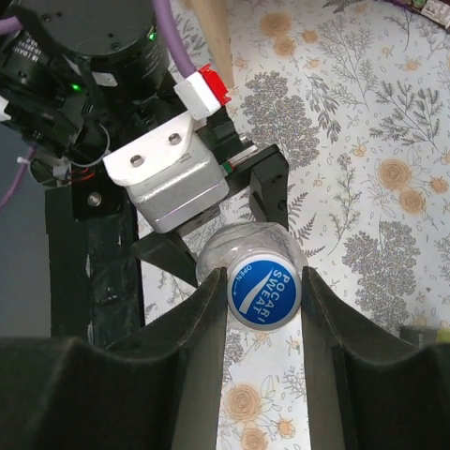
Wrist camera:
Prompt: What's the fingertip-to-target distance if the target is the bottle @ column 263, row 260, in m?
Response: 0.015 m

